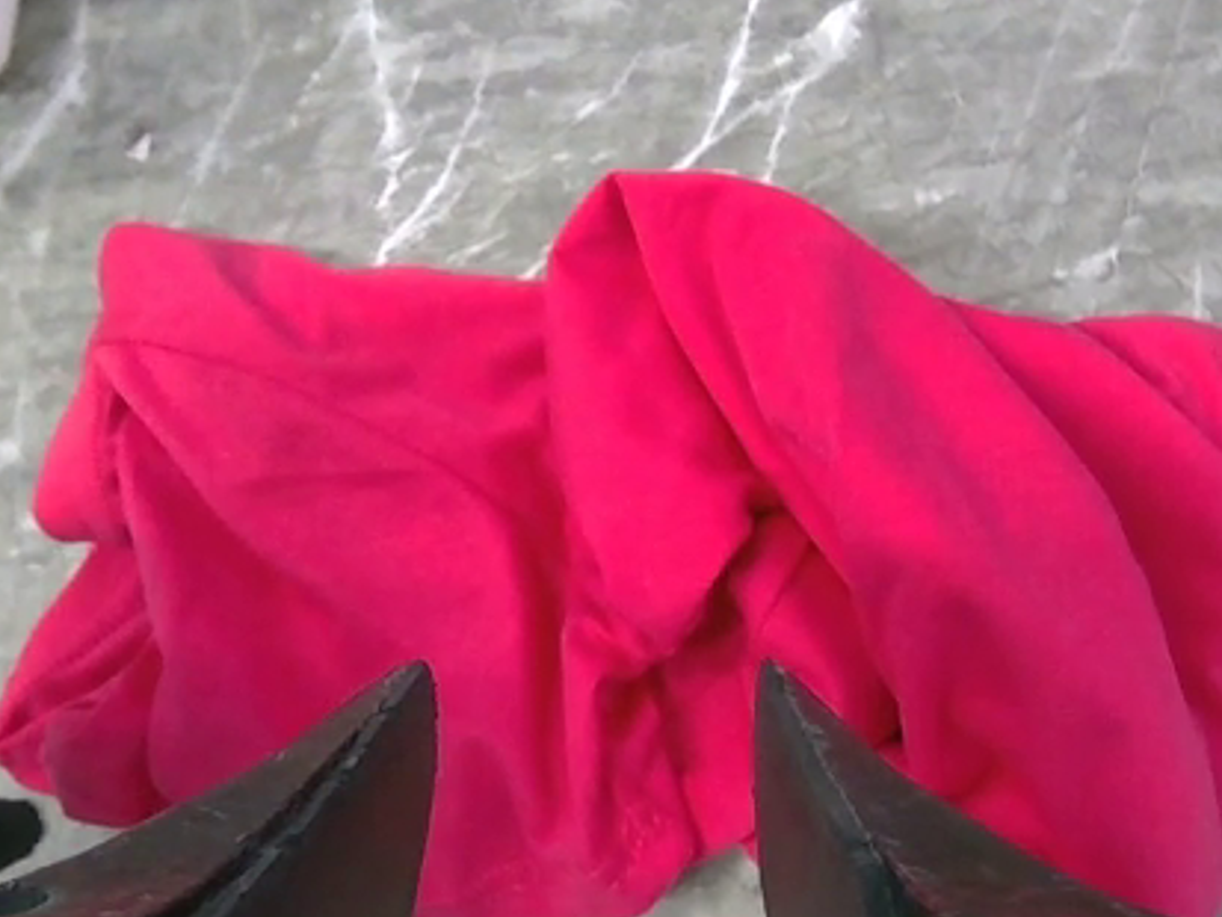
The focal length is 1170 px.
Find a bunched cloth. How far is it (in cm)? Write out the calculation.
Pixel: (696, 471)
Edges: (631, 176), (648, 907)
Size in pixels = √((648 − 631)² + (907 − 176)²) = 731 px
Real size ≈ 18.0 cm
Distance from the camera = focal length × real size / size in pixels = 1170 × 18.0 / 731 = 28.8 cm
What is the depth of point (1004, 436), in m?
0.250
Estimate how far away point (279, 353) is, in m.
0.323
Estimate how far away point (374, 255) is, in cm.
36.2
